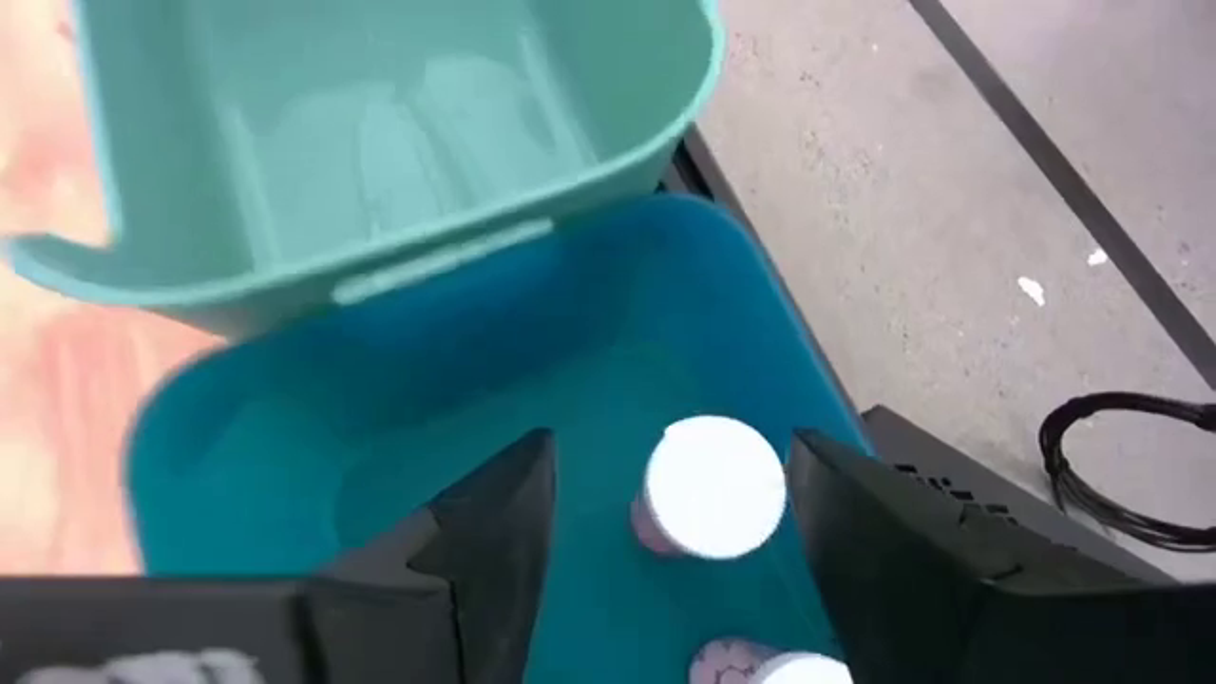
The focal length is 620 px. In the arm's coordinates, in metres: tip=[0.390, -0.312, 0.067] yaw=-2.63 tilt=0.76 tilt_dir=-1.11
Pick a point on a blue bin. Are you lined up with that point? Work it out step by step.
Blue bin: at (614, 329)
Spot straight below the gripper: (664, 457)
Error right in the picture ≈ -0.006 m
Error up in the picture ≈ 0.049 m
Picture right, in the arm's axes = (cos(yaw), sin(yaw)) = (cos(-2.63), sin(-2.63)) = (-0.872, -0.490)
Picture up, in the arm's axes = (-sin(yaw), cos(yaw)) = (0.490, -0.872)
Move = error right · picture right + error up · picture up = -0.006 · (-0.872, -0.490) + 0.049 · (0.490, -0.872) = (0.029, -0.040) m
New position = tip + move = (0.390, -0.312) + (0.029, -0.040) = (0.419, -0.352) m
Length of the move = √(0.029² + (-0.040)²) = 0.049 m
Lined up (within 0.02 m)? 0.049 ≥ 0.02, so no
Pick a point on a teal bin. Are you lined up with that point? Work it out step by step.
Teal bin: at (344, 139)
Spot straight below the gripper: (664, 457)
Error right in the picture ≈ -0.098 m
Error up in the picture ≈ 0.120 m
Picture right, in the arm's axes = (cos(yaw), sin(yaw)) = (cos(-2.63), sin(-2.63)) = (-0.872, -0.490)
Picture up, in the arm's axes = (-sin(yaw), cos(yaw)) = (0.490, -0.872)
Move = error right · picture right + error up · picture up = -0.098 · (-0.872, -0.490) + 0.120 · (0.490, -0.872) = (0.144, -0.057) m
New position = tip + move = (0.390, -0.312) + (0.144, -0.057) = (0.534, -0.369) m
Length of the move = √(0.144² + (-0.057)²) = 0.155 m
Lined up (within 0.02 m)? 0.155 ≥ 0.02, so no
